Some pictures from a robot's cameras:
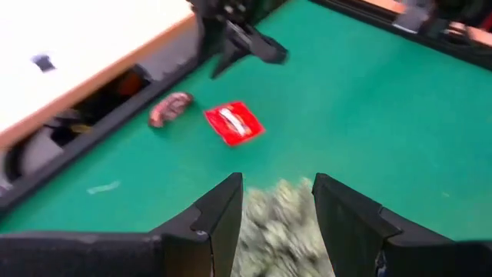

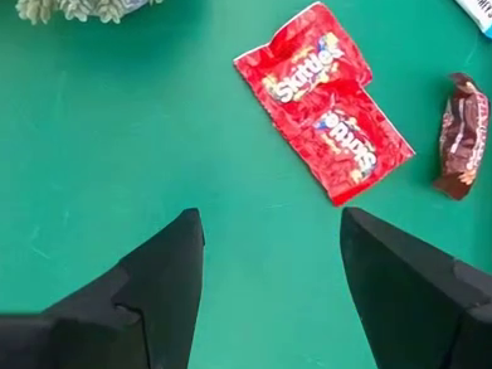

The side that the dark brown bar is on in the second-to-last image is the left.
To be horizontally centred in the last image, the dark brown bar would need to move left.
